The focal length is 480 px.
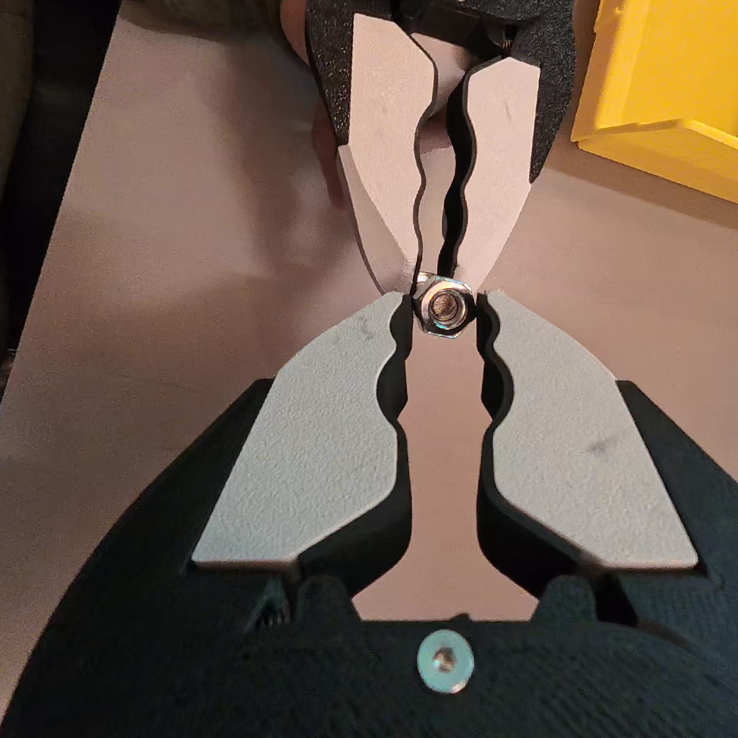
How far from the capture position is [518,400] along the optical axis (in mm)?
87

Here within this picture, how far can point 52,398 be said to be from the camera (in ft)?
0.917

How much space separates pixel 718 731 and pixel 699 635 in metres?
0.012

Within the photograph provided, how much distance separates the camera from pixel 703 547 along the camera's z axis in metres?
0.061

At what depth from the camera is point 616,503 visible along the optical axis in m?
0.068

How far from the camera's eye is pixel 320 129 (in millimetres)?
216

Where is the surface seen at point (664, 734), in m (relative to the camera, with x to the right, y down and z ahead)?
(0.028, 0.034, 0.044)

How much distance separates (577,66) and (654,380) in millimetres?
220

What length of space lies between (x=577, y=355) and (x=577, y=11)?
0.925ft

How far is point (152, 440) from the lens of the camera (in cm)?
29.1

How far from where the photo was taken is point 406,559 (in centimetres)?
32.8

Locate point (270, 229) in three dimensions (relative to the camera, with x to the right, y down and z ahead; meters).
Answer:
(-0.052, -0.079, 0.270)

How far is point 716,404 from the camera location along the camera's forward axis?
332mm

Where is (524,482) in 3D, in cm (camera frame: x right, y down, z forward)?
(2.5, 1.7, 7.3)

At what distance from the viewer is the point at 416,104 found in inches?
5.70

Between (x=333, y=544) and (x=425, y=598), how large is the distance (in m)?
0.300
